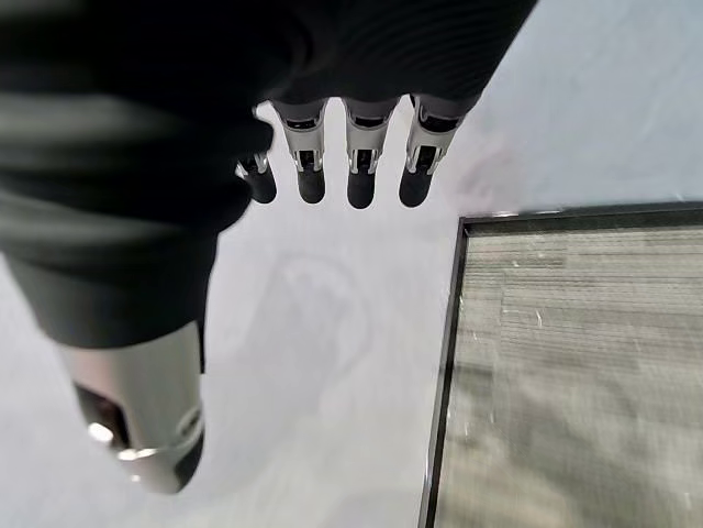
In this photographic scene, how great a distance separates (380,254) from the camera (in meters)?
0.445

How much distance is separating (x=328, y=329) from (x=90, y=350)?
0.306 metres

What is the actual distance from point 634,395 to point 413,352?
0.311m

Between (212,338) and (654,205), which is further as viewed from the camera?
(654,205)

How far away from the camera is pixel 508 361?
60.8 centimetres

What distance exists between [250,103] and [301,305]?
27.8cm

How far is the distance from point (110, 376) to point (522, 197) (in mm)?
632

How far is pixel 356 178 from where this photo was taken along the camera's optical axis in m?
0.167

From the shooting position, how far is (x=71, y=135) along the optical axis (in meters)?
0.046

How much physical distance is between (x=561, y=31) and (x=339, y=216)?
0.885 ft

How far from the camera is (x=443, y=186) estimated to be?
0.596 meters

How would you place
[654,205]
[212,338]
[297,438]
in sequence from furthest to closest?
1. [654,205]
2. [297,438]
3. [212,338]

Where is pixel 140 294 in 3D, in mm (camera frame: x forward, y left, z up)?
(65, 36, -3)

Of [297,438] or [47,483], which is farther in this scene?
[297,438]

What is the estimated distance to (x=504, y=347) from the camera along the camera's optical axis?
2.029ft

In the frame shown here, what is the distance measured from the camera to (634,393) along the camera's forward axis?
0.493 metres

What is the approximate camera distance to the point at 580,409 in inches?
20.66

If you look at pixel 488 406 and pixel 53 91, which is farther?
pixel 488 406

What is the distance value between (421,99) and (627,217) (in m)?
0.612

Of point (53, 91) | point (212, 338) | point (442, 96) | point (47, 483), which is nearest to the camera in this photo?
point (53, 91)

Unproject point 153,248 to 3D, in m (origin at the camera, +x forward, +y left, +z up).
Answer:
(0.060, 0.032, 0.006)

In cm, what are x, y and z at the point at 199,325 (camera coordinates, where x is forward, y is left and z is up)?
(8.4, 3.3, -1.1)

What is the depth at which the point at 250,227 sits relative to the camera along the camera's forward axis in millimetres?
286
